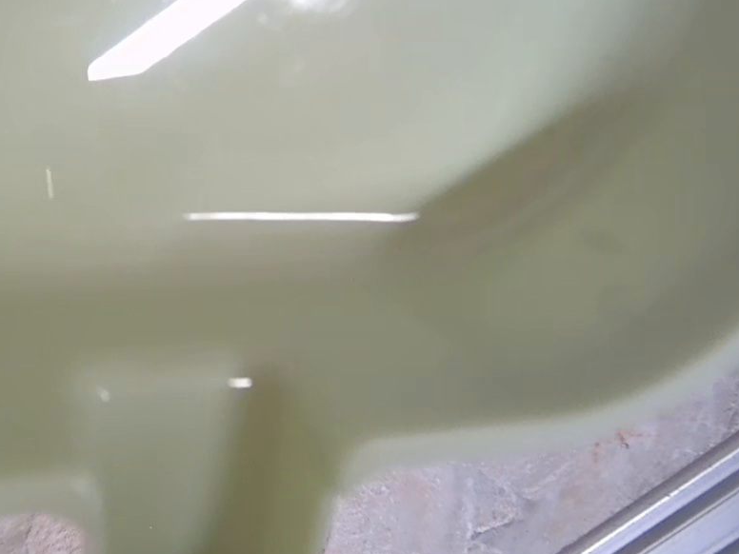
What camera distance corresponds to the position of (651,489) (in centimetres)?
34.3

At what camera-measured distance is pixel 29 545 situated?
9.17 inches

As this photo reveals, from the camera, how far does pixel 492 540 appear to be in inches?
12.56

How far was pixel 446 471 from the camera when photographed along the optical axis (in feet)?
0.985
